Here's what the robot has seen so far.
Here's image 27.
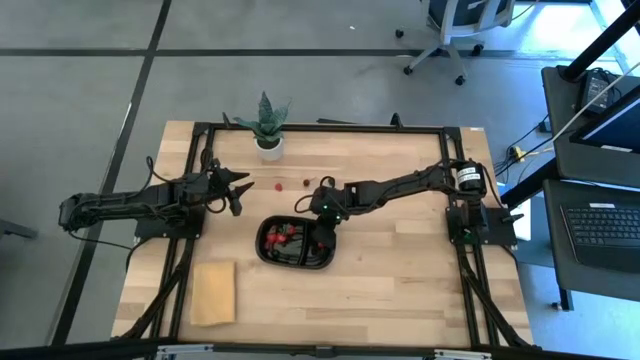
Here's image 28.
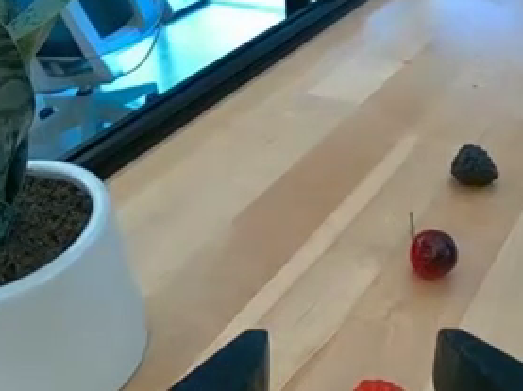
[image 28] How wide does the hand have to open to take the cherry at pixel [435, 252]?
2.3 cm.

